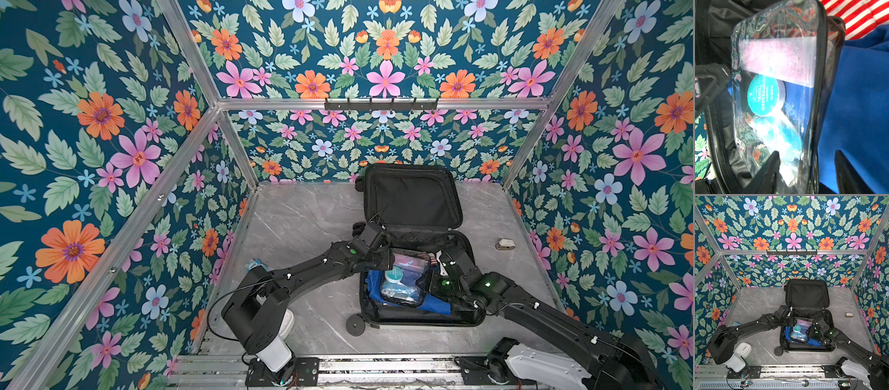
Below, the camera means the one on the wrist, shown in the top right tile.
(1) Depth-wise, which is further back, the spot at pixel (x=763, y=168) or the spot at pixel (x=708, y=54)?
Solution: The spot at pixel (x=708, y=54)
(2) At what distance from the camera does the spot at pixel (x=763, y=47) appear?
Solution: 11.7 centimetres
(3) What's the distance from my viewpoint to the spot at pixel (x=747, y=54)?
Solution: 13.9 centimetres
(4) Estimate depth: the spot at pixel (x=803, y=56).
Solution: 8.1 centimetres
